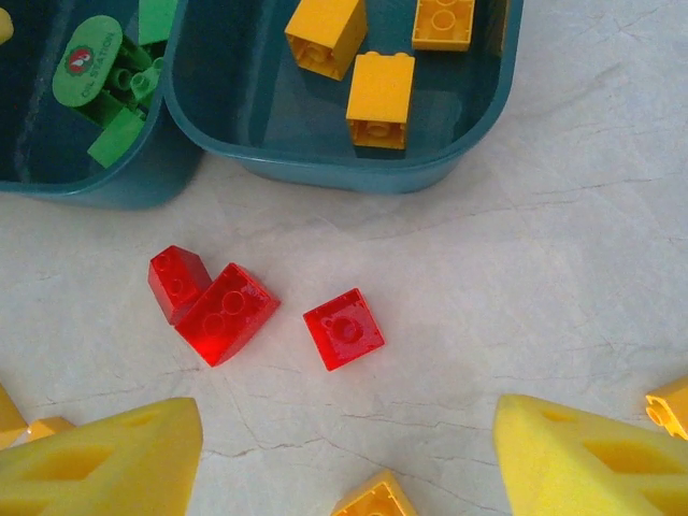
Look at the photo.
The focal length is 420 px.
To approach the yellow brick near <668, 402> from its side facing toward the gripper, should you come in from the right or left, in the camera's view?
left
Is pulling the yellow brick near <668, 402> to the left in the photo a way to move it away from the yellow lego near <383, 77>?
no
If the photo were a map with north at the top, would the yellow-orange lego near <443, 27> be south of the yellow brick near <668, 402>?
no
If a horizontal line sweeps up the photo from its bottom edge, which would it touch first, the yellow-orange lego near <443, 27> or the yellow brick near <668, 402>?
the yellow brick
